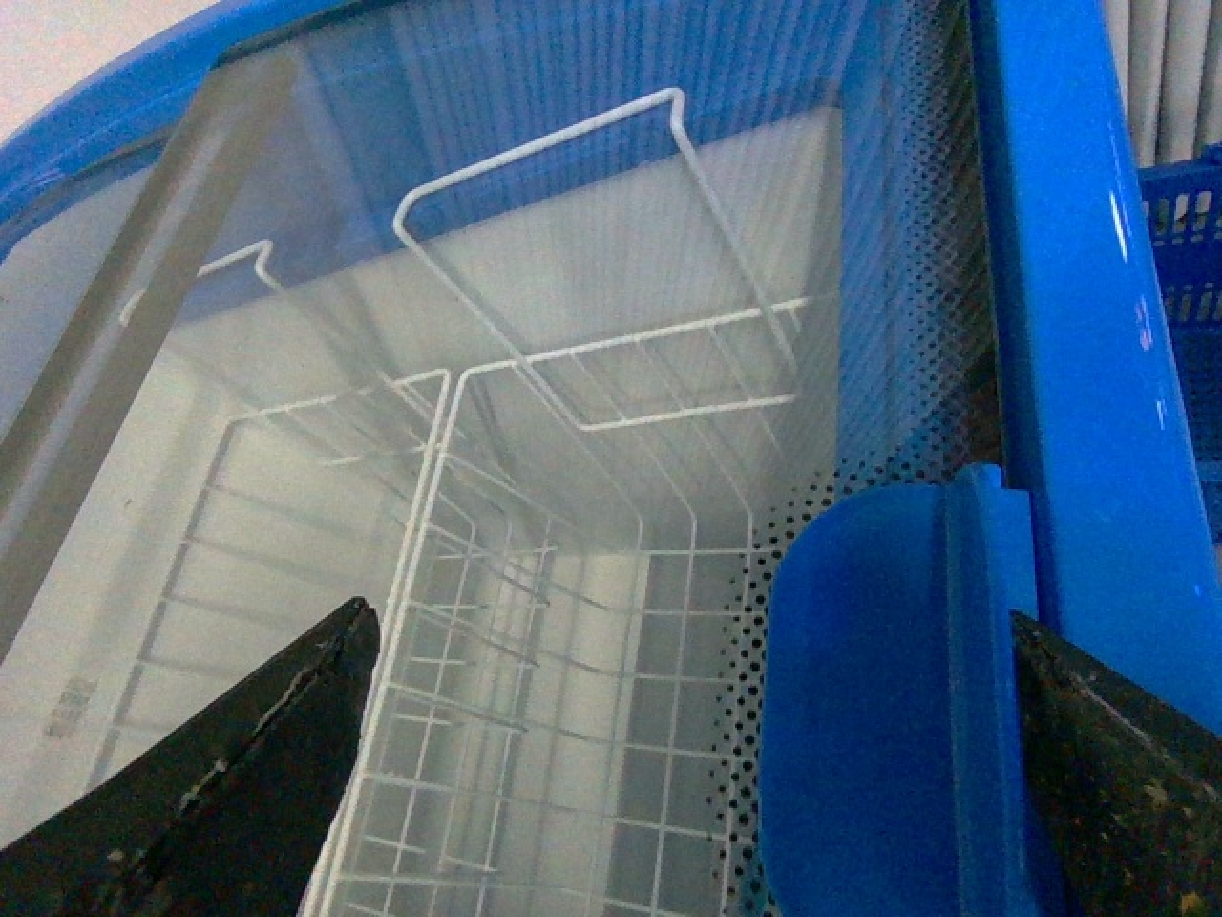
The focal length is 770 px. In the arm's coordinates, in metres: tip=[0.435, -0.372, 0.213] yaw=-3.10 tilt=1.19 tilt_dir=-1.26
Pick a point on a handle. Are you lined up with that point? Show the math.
Handle: pixel (879, 709)
Spot straight below the gripper: (760, 685)
Gap right in the image ~ 0.018 m
Gap up in the image ~ -0.007 m
Image right, in the arm's axes = (cos(yaw), sin(yaw)) = (cos(-3.10), sin(-3.10)) = (-0.999, -0.042)
Image up, in the arm's axes = (-sin(yaw), cos(yaw)) = (0.042, -0.999)
Move = gap right * image right + gap up * image up = 0.018 * (-0.999, -0.042) + (-0.007) * (0.042, -0.999) = (-0.018, 0.006) m
New position = tip + move = (0.435, -0.372) + (-0.018, 0.006) = (0.417, -0.366) m
Distance to move = sqrt((-0.018)**2 + 0.006**2) = 0.019 m
Lined up (within 0.02 m)? 0.019 < 0.02, so yes
